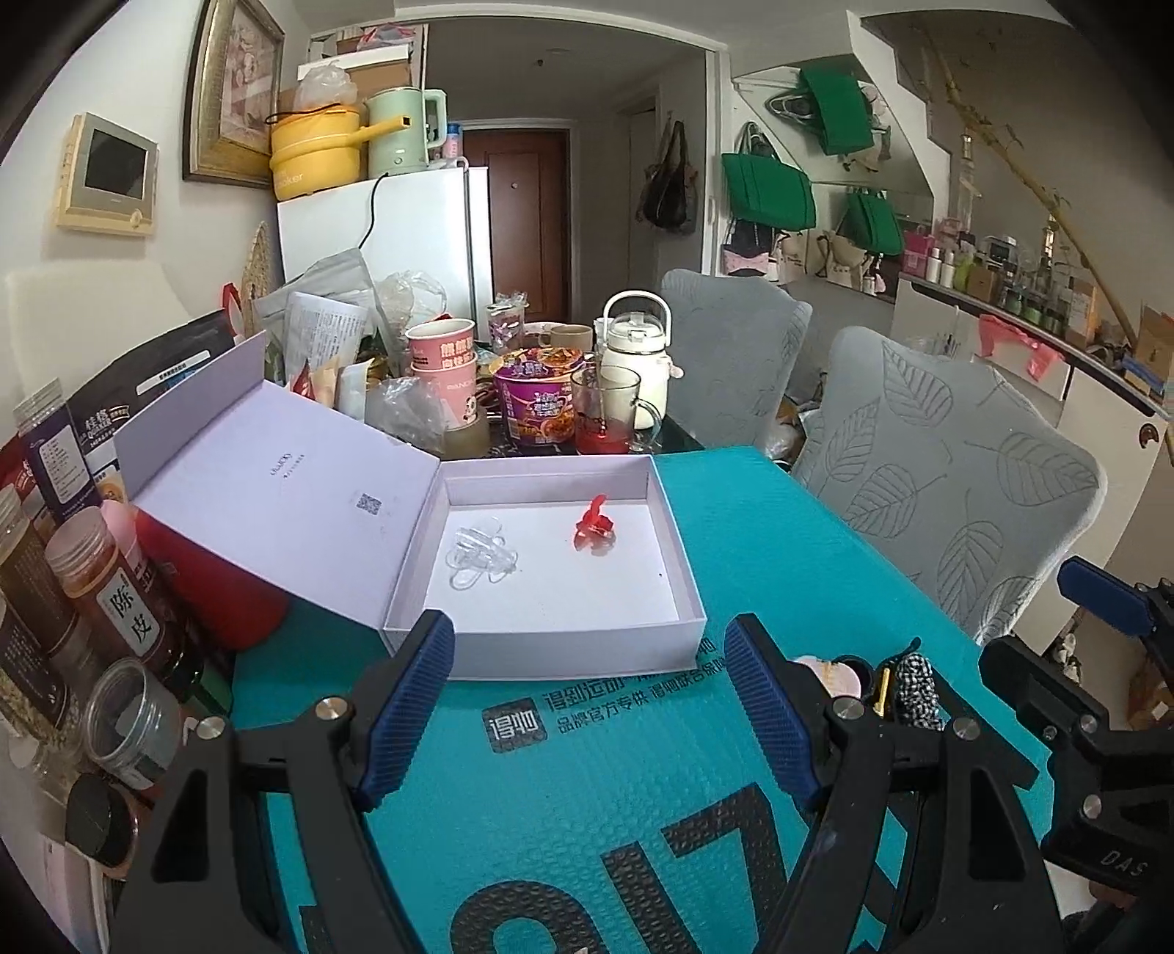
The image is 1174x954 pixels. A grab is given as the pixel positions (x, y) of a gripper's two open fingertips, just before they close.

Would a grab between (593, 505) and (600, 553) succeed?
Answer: Yes

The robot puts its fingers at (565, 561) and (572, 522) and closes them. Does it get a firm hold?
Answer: No

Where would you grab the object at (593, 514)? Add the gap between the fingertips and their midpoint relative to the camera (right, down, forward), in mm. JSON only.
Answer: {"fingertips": [[574, 539], [619, 517]], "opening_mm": 56, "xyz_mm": [12, 31, 440]}

